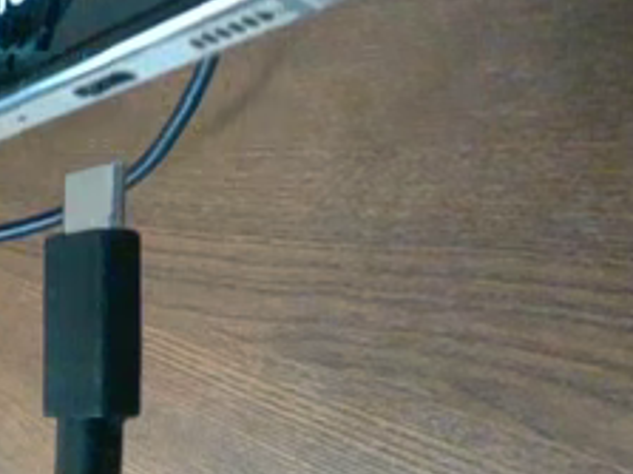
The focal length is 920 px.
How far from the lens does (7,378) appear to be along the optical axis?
41.8 cm

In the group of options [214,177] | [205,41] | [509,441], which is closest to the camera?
[205,41]

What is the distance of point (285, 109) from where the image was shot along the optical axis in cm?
34.1

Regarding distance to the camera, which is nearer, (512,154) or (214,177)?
(512,154)

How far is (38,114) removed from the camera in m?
0.101

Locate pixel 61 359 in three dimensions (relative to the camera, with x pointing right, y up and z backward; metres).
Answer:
(-0.027, -0.013, -0.094)

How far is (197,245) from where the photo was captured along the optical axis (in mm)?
350

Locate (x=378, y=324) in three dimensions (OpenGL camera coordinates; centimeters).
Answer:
(1.6, -2.6, -27.5)

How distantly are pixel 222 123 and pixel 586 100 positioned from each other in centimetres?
15.1

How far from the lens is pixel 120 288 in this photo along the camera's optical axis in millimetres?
95

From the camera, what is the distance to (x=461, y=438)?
0.243 meters

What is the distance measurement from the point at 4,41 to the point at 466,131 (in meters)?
0.193

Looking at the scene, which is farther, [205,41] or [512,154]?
[512,154]

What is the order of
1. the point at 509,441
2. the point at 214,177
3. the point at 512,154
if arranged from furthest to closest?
the point at 214,177 → the point at 512,154 → the point at 509,441

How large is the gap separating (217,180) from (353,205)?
7.5cm

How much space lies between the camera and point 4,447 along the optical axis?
0.399m

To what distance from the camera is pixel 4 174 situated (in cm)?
50.0

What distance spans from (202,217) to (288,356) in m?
0.081

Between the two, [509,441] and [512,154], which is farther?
[512,154]

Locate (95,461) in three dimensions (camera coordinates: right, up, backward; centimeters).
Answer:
(-2.3, -2.3, -9.2)

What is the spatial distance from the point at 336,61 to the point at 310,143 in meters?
0.030

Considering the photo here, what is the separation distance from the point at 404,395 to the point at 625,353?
0.059 m

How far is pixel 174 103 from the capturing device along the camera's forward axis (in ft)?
1.299
